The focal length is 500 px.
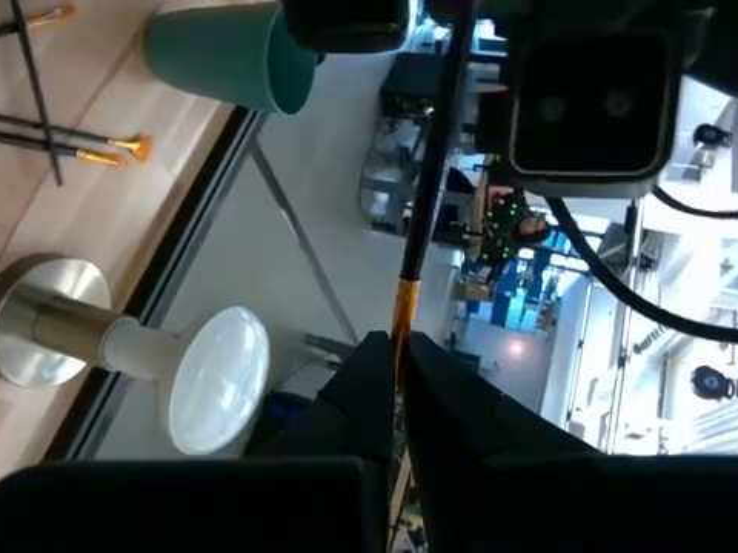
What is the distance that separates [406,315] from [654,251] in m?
4.956

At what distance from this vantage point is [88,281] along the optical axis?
37.6cm

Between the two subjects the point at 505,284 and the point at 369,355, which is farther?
the point at 505,284

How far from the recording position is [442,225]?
3787 millimetres

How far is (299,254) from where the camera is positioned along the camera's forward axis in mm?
2795

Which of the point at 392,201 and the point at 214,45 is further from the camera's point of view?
the point at 392,201

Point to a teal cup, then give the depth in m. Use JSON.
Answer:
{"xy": [225, 54], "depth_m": 0.366}

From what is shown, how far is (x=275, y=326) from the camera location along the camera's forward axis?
2.702 m

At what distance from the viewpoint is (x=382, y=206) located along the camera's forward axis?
381.9 cm

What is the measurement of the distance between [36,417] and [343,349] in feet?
8.970

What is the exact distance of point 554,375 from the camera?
4.381 metres

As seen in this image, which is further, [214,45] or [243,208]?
[243,208]

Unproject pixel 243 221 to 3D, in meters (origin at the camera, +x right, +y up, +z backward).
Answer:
(-0.552, 0.240, -2.193)

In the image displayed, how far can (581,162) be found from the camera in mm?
154

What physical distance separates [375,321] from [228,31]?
4274 mm

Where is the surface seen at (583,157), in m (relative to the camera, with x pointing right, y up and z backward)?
(0.066, 0.037, -0.154)

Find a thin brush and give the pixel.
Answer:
(426,185)

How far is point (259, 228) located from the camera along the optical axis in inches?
92.00

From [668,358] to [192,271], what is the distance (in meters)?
4.104
